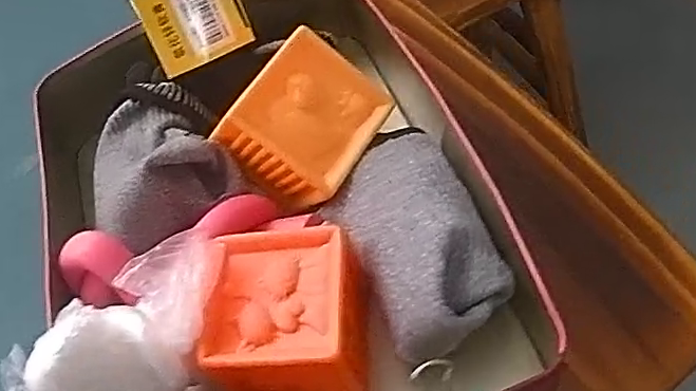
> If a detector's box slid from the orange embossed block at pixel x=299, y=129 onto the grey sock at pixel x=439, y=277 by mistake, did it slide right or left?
Right
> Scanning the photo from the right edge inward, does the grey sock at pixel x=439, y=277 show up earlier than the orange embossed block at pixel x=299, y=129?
Yes
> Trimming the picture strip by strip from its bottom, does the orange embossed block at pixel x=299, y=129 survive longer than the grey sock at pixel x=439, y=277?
Yes
